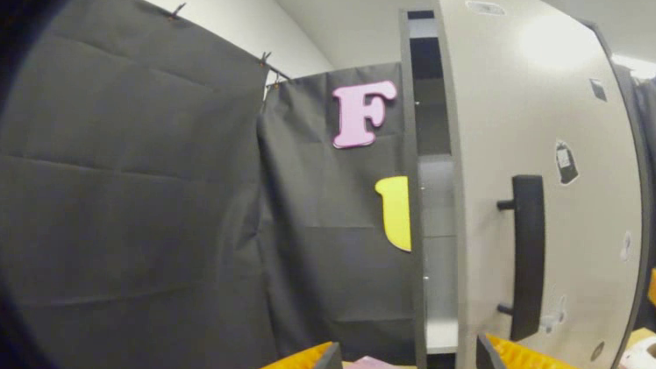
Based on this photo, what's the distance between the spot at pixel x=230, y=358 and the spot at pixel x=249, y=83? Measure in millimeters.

1365 millimeters

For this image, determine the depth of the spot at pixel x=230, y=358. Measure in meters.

0.874 meters

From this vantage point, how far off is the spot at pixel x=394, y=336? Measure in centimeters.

91.3 centimeters

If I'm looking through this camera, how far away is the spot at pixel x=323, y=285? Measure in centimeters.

103.4 centimeters

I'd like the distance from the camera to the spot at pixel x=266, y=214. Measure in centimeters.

116.5 centimeters

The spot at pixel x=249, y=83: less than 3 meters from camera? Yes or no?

Yes

